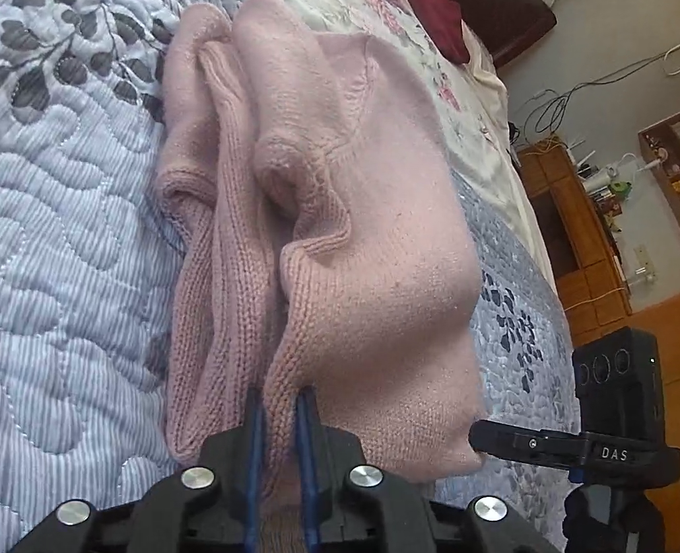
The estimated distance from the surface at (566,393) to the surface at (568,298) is 132.5 centimeters.
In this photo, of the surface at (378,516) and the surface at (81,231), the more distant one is the surface at (81,231).
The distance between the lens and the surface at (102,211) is 13.1 centimeters.
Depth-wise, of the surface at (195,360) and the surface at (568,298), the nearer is the surface at (195,360).
